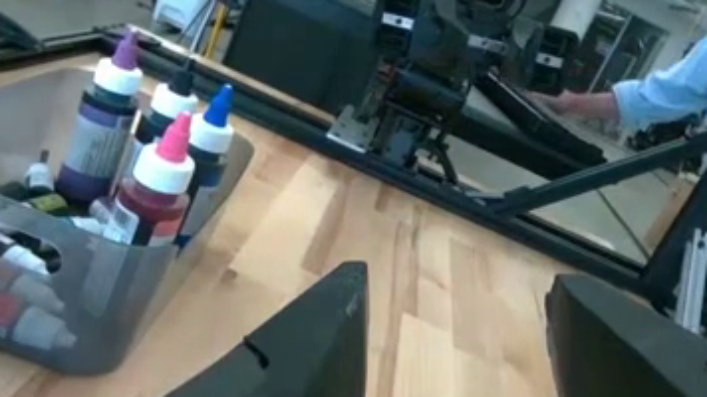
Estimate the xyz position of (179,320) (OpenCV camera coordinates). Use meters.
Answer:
(-0.083, 0.059, 0.321)

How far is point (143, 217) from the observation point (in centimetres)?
30.2

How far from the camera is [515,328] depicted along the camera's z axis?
44.4 centimetres

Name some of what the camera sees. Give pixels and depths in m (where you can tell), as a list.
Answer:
- dark-bodied bottle (106, 132): 0.345 m
- blue-capped bottle (215, 126)
- red-bodied bottle (157, 185): 0.299 m

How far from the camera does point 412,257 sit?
473 mm

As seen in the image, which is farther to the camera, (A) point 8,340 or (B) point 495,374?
(B) point 495,374

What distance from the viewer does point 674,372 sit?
0.067m

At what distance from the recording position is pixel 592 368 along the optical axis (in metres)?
0.085

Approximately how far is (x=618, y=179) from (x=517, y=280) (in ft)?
0.858

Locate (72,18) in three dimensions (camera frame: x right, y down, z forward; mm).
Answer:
(-1093, -705, 2583)

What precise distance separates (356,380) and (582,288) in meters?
0.035

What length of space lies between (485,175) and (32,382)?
55.4 cm

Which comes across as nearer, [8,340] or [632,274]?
[8,340]

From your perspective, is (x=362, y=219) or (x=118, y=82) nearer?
(x=118, y=82)

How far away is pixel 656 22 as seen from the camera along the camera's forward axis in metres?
3.370

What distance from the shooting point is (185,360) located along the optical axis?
299 millimetres

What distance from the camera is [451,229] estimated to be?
0.547 meters

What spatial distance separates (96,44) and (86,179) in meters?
0.354
